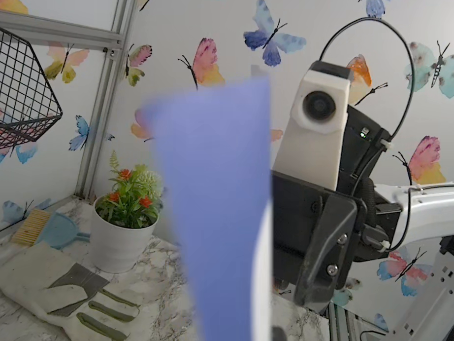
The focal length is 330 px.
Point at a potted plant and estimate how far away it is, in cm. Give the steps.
Position in the image: (128, 207)
Edge pixels: (94, 206), (154, 226)
Span in the image = sqrt((154 - 94)^2 + (226 - 206)^2) = 63 px
Real span ≈ 12.6 cm
Distance from the camera = focal length * real span / span in the image = 330 * 12.6 / 63 = 66.0 cm
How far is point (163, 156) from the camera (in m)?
0.062
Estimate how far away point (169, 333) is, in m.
0.612
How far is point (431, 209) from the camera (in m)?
0.366
